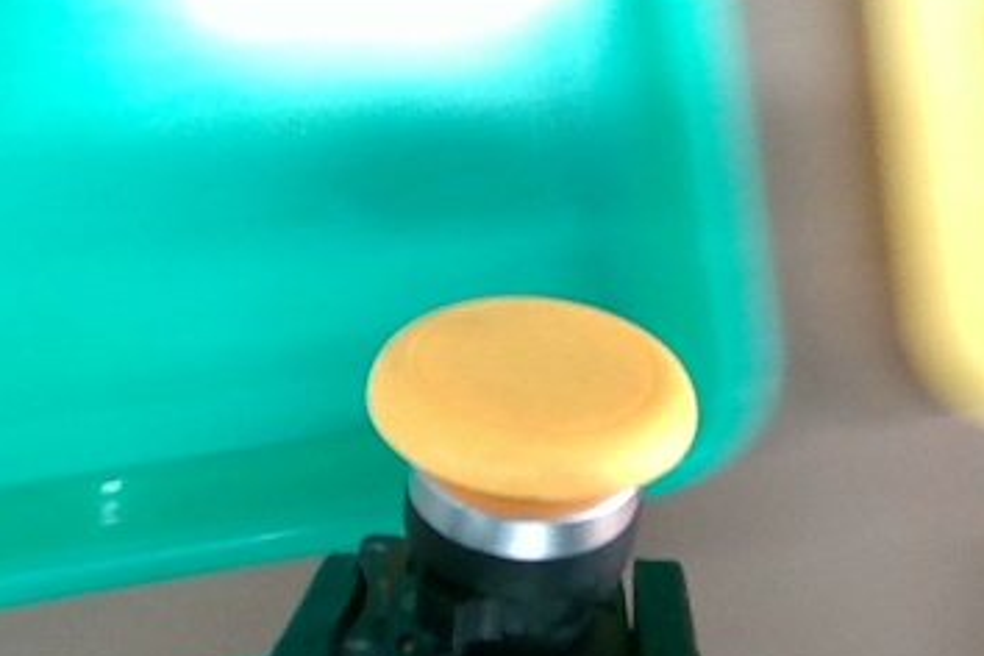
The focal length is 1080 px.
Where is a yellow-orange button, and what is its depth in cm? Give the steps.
Position in the image: (537, 407)
Edge pixels: (371, 407), (696, 407)
Size in the image = 696 - 371 = 325 px
Actual size ≈ 4.1 cm
Distance from the camera = focal length * actual size / size in the image = 1080 * 4.1 / 325 = 13.6 cm
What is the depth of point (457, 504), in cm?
12.7
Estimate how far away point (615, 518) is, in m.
0.131
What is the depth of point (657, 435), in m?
0.130
